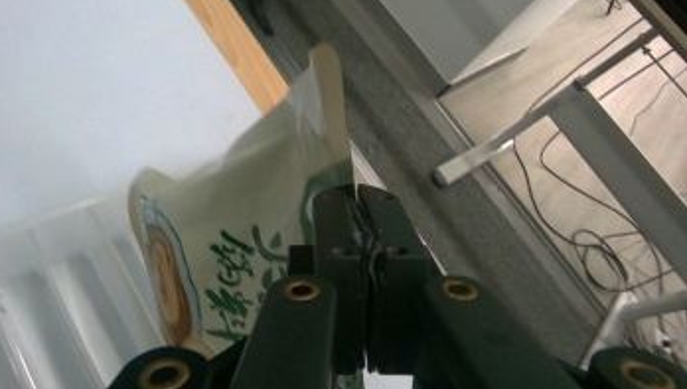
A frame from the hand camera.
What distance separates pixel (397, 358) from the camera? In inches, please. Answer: About 3.2 in
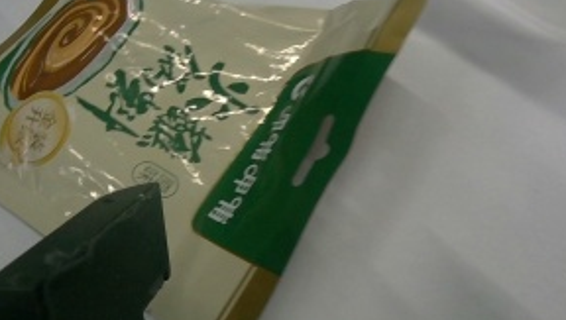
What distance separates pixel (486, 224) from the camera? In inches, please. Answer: About 5.2 in
